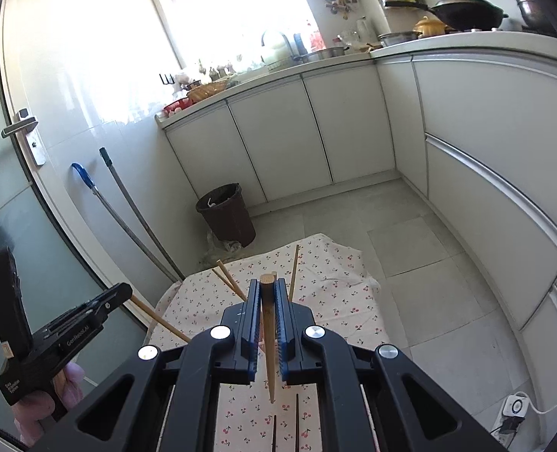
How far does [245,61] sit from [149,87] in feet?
2.411

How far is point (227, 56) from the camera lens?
1.384 m

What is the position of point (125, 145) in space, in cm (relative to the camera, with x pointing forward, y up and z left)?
(82.0, 35.4, 66.3)

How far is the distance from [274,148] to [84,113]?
0.944 m

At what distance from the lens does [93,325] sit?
0.124 meters

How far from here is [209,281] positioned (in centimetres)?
69.6

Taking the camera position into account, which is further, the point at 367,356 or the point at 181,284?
the point at 181,284

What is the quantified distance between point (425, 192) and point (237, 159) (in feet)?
3.237

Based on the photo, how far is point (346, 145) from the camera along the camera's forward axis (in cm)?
118.6

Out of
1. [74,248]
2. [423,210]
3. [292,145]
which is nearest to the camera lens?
[74,248]

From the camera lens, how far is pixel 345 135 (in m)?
1.154

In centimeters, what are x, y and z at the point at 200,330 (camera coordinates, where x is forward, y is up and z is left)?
(54.7, -27.5, 20.3)

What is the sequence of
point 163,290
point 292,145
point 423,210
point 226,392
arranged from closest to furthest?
point 226,392, point 163,290, point 423,210, point 292,145

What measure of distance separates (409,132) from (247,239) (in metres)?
0.985

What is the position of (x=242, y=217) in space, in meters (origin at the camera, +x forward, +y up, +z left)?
(1.191, 0.044, 0.184)

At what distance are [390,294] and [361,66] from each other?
1.063 m

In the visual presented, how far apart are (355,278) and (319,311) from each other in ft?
0.405

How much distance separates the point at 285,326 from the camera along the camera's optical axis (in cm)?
8.1

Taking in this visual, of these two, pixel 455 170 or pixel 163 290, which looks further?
pixel 163 290

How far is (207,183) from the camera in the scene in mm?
1326

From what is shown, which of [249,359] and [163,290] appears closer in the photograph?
[249,359]

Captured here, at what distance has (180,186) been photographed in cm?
122.0

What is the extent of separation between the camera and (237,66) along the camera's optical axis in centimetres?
141.5
